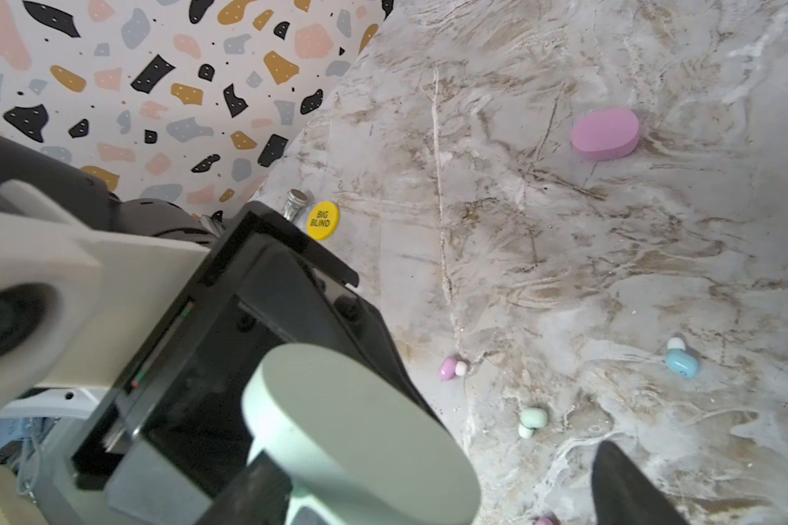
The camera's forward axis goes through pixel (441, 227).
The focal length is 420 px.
Query: Could you estimate how far the lid is from the gripper's fingertips in each direction? Please give signed x, y, z in centimeters, where the axes are x right, y down, z forward.
Result: [-1.6, -0.8, -0.5]
